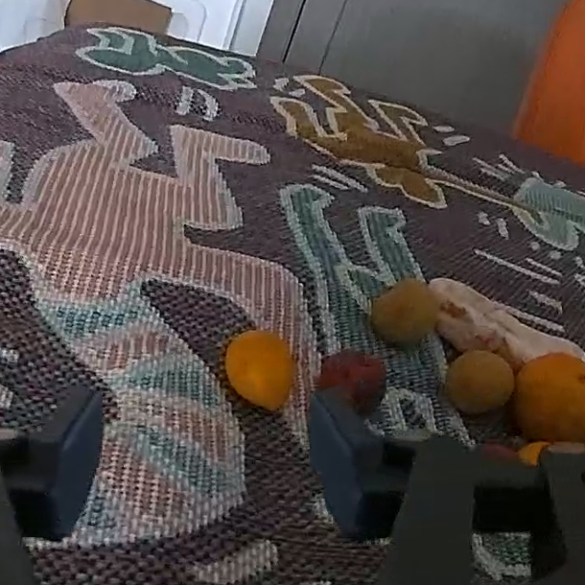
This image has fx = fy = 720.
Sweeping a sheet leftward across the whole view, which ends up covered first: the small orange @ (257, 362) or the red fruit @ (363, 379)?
the red fruit
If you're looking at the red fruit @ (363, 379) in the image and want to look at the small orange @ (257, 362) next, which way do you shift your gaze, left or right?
left
